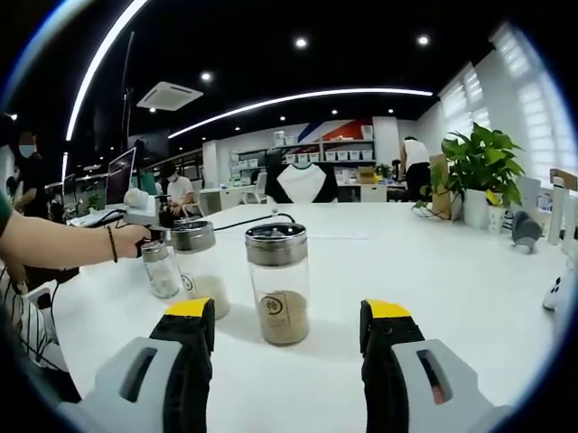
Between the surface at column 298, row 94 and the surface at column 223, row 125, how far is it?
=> About 2.98 m.
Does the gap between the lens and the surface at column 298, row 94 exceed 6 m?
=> No.
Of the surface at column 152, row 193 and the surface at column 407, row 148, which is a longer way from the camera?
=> The surface at column 407, row 148.
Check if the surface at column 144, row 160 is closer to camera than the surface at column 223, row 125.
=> Yes.
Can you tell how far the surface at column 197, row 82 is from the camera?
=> About 2.28 m.
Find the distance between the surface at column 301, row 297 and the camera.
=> About 0.16 m.
